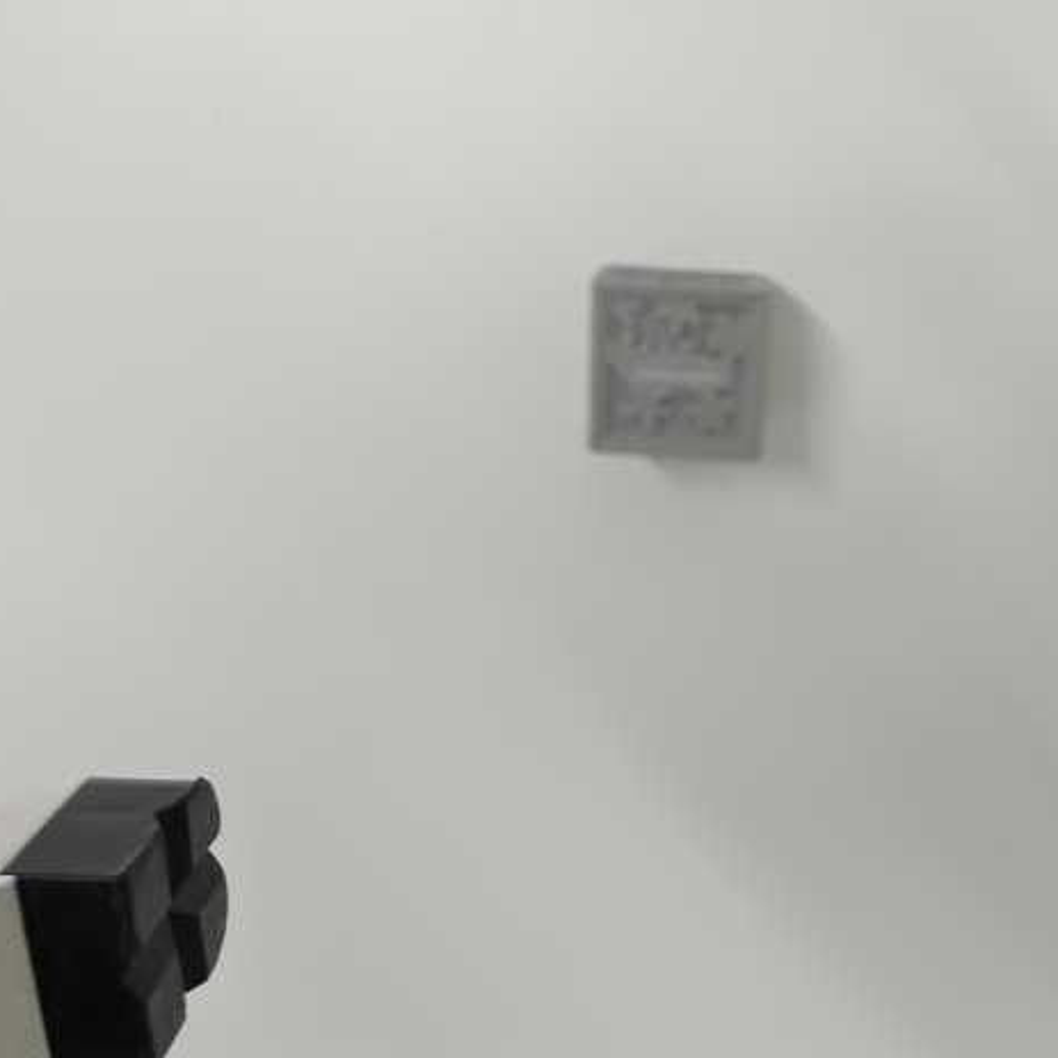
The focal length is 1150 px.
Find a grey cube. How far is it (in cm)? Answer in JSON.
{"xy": [679, 337], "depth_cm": 35.2}
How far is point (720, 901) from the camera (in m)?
0.459
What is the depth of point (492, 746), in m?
0.440
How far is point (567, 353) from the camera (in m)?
0.401
